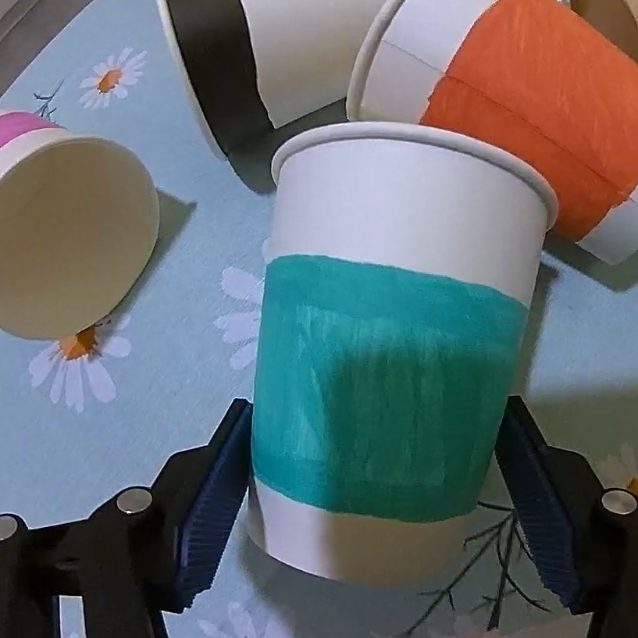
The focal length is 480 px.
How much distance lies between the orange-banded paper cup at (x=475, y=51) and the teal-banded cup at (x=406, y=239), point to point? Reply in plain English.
Best guess: 59 millimeters.
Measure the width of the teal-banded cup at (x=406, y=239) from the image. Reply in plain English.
Approximately 55 millimeters.
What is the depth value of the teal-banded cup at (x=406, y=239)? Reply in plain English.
It's 87 millimeters away.
